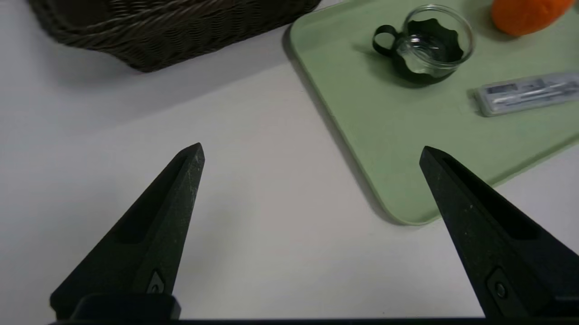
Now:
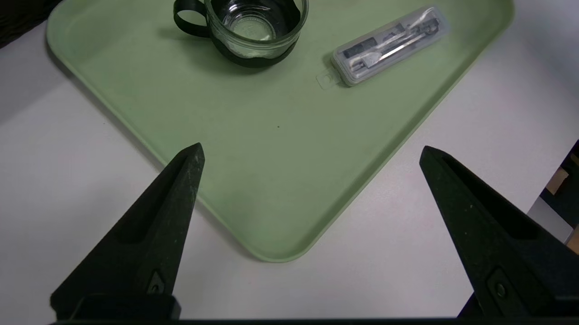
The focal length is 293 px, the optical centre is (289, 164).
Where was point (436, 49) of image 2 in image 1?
[572, 107]
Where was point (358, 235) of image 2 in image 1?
hidden
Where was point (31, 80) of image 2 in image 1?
[269, 56]
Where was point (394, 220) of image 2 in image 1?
hidden
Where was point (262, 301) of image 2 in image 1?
[381, 250]
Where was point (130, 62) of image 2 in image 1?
[330, 60]
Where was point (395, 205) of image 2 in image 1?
hidden
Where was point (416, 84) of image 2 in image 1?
[546, 130]
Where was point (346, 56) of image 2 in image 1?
[489, 92]
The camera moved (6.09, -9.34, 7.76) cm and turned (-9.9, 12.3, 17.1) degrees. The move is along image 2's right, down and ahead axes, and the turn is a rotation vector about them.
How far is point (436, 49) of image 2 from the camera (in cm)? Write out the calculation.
In image 1: (572, 107)
Lens distortion: small
With the camera's turn undone = (572, 107) rotated by (9.9, -12.3, -17.1) degrees = (453, 0)
Disparity in y = 0 - 49 = -49 px
Pixels from centre = 0 - 164 = -164 px
Depth = (focal length * move down - pixels from centre * move ahead) / disparity = (293 * (-9.34) - (-164) * 7.76) / (-49) = (-2736.62 - (-1272.64)) / (-49) = -1463.98 / (-49) = 29.9 cm
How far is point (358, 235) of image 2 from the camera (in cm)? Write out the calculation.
In image 1: hidden, so can't triangulate
Depth ~ 24.8 cm
